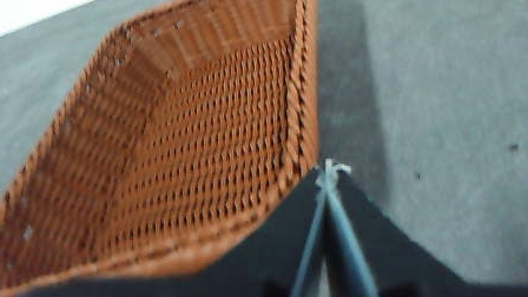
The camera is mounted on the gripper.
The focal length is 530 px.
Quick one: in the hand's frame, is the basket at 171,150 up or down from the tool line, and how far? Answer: Down: 11.5 cm.
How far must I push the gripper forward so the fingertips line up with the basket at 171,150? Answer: 22.1 cm.
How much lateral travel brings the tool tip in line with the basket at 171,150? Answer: Left: 11.5 cm.
